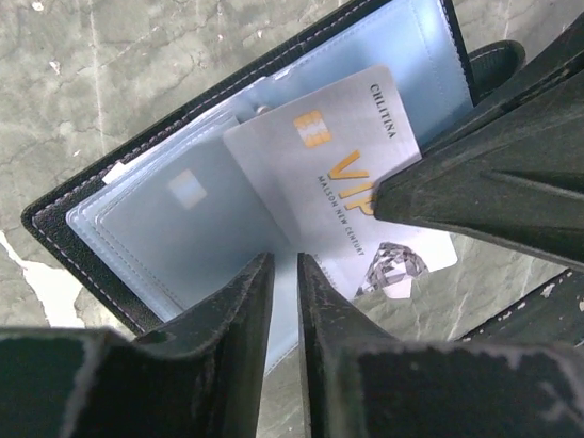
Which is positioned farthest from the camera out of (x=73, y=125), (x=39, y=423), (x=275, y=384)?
(x=275, y=384)

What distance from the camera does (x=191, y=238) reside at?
5.41 inches

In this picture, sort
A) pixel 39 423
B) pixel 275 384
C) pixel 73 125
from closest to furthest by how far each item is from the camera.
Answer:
pixel 39 423
pixel 73 125
pixel 275 384

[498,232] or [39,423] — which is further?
[498,232]

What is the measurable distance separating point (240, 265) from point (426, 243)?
0.067 m

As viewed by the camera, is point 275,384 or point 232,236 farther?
point 275,384

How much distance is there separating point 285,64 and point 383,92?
34 mm

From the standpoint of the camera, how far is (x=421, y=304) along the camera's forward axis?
0.671ft

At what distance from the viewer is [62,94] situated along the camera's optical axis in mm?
119

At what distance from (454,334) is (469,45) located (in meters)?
0.145

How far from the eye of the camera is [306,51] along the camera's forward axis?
13.5cm

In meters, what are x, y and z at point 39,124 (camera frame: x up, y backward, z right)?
(0.027, -0.120, -0.072)

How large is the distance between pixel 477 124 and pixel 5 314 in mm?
160

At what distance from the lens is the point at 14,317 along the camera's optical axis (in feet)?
0.449

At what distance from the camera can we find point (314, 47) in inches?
5.33

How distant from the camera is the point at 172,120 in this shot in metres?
0.130

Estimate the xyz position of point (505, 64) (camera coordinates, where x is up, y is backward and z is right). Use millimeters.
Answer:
(63, -166, 87)

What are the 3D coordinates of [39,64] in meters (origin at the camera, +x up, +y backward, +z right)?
(0.043, -0.114, -0.069)

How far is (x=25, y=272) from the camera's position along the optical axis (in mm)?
133

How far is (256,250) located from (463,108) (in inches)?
3.61

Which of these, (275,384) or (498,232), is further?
(275,384)

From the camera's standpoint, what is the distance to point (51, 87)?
11.7 cm

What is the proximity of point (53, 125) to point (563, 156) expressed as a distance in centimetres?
14.4
